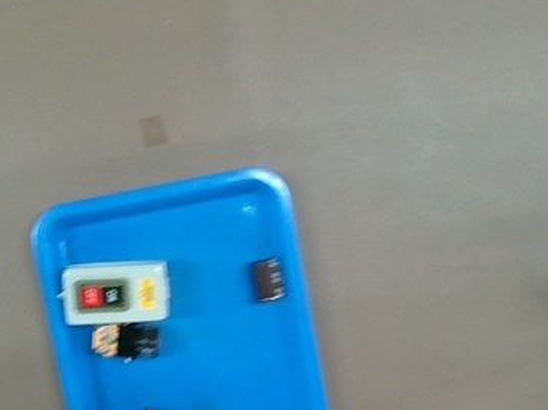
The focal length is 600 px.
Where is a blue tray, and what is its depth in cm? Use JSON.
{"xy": [234, 381], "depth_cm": 64.3}
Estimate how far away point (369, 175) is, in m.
0.625
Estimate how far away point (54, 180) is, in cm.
62.5
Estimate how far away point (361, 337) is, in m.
0.639
